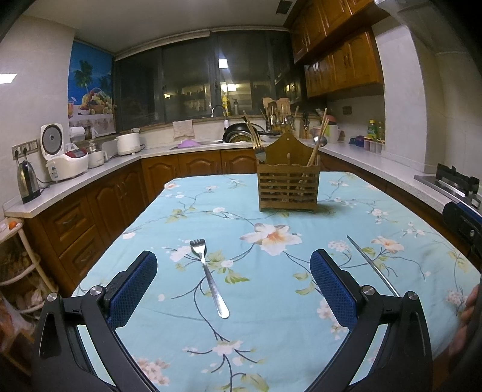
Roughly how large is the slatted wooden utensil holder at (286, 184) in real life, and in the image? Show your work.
Physical size ≈ 14.3 cm
Edge pixels: (256, 171), (319, 172)
Size in the image = √((319 − 256)² + (172 − 171)²) = 63 px
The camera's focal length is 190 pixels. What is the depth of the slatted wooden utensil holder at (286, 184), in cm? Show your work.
Depth = focal length × physical size ÷ size in the image = 190 × 14.3 ÷ 63 = 43.1 cm
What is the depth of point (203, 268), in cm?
27.4
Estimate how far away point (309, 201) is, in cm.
41.3
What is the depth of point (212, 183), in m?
0.67
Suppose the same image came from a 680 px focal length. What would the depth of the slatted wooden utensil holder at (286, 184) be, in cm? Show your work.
Depth = focal length × physical size ÷ size in the image = 680 × 14.3 ÷ 63 = 154.3 cm
